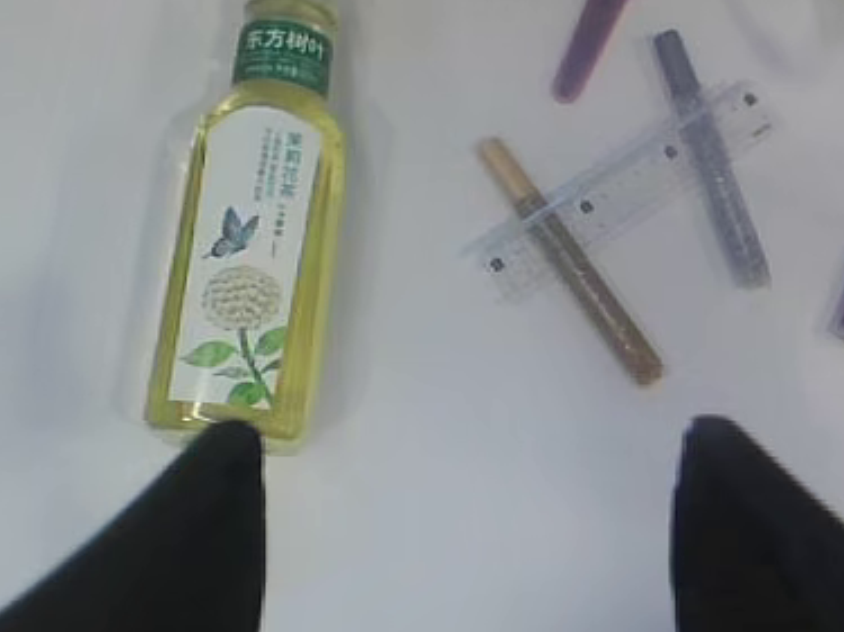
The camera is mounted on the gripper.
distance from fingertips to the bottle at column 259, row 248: 0.306 m
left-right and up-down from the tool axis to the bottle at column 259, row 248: 0.076 m to the left, 0.092 m down
